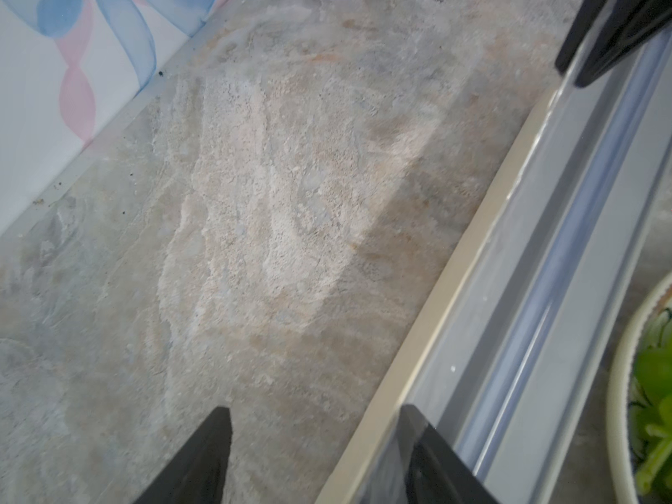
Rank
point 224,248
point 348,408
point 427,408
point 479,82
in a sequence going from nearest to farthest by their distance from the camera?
1. point 427,408
2. point 348,408
3. point 224,248
4. point 479,82

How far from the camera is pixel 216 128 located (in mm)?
213

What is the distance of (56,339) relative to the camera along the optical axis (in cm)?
16.1

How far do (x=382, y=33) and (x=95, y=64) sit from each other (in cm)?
23.6

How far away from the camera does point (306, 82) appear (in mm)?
228

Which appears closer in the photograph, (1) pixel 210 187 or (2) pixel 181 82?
(1) pixel 210 187

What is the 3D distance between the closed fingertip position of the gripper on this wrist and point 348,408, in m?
0.07

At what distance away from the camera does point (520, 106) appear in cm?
21.9

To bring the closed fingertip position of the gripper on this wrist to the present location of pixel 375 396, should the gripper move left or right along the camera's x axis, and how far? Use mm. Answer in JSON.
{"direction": "right", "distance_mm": 28}

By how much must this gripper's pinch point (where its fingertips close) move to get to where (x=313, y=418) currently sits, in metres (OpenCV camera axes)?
(-0.006, 0.032, 0.055)

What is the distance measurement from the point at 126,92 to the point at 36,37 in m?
0.06

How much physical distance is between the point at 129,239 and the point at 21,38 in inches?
5.52

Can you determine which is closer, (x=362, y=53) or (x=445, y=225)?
(x=445, y=225)

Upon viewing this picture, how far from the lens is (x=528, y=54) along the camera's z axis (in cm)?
23.6

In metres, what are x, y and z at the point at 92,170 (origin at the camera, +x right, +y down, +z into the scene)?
(-0.185, -0.058, 0.201)

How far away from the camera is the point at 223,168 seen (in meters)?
0.20

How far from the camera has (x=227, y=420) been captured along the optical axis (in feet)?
0.28

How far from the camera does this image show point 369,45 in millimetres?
242

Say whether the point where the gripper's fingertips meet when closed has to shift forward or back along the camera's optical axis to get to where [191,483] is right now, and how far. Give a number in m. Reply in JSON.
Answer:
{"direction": "back", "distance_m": 0.032}

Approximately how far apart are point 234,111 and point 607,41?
0.21 m

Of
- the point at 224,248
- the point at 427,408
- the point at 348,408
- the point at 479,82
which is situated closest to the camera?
the point at 427,408

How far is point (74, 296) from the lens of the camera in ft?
0.56

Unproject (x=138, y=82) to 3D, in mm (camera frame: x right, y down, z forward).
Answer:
(-180, -144, 245)

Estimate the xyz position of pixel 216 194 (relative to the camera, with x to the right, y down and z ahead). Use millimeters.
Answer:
(-85, -38, 195)

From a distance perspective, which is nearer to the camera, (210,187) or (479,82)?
(210,187)

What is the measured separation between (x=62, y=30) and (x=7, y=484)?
0.27m

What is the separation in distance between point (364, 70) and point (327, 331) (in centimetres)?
19.5
